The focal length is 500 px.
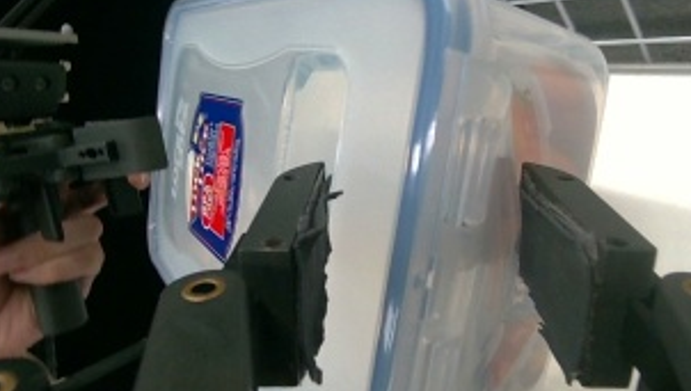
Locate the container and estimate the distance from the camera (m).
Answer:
(390, 74), 0.115 m

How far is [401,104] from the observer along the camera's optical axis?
0.361 ft

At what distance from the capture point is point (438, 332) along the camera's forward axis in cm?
10.0

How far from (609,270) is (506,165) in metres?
0.042

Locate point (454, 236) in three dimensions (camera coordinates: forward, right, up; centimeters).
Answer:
(9.6, 2.1, -0.8)

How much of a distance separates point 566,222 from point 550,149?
0.058 meters

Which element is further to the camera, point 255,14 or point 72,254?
point 72,254

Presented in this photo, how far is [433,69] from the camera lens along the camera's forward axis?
0.295 ft

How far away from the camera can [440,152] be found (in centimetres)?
9.0

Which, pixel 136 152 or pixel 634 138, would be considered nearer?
pixel 136 152

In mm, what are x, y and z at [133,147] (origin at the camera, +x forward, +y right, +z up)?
(247, -102, 24)

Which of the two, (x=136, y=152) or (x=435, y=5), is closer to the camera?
(x=435, y=5)

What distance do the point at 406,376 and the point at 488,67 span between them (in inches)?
2.43

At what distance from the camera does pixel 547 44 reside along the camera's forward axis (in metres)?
0.123

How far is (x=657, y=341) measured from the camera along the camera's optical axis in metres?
0.064

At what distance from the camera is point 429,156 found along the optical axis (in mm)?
90

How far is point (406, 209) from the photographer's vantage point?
93 mm

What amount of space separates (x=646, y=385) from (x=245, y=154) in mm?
175
